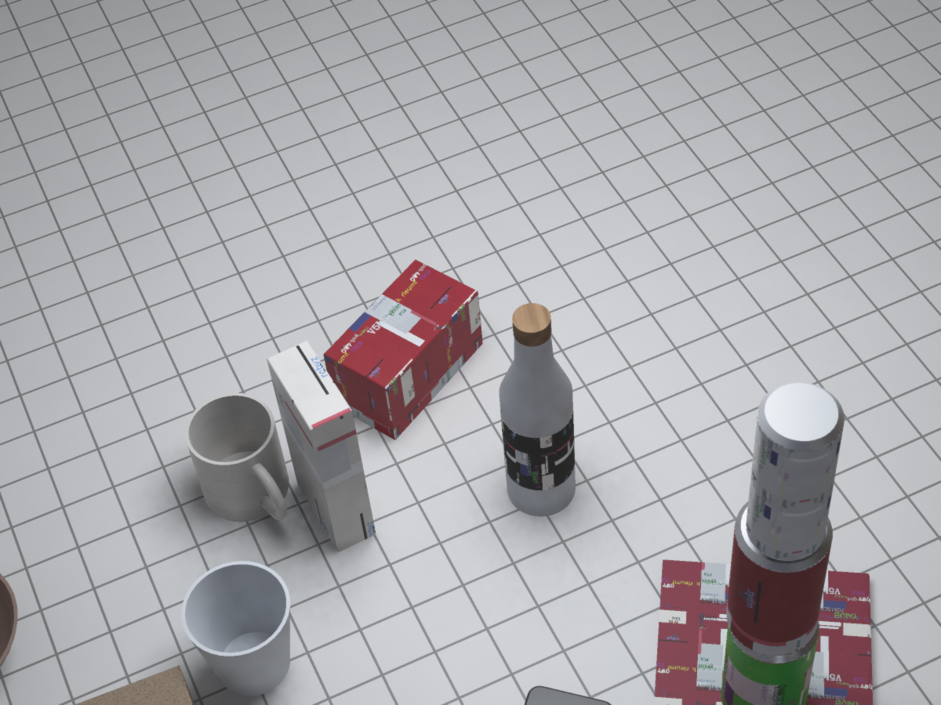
**how far apart the mug at pixel (236, 439) and the box at pixel (405, 348)**
Around 0.17 meters, point to point.

**how far apart the bottle at pixel (537, 419) and the cup at pixel (240, 623)**
Around 0.30 meters, point to point.

**how far apart the spot at pixel (301, 480) and the spot at pixel (431, 370)**
Around 0.16 meters, point to point.

**how far apart the spot at pixel (713, 79) and the spot at pixel (49, 187)**
Around 0.70 meters, point to point.

**how far apart the spot at pixel (679, 16) and the spot at pixel (346, 554)**
Around 0.76 meters, point to point.

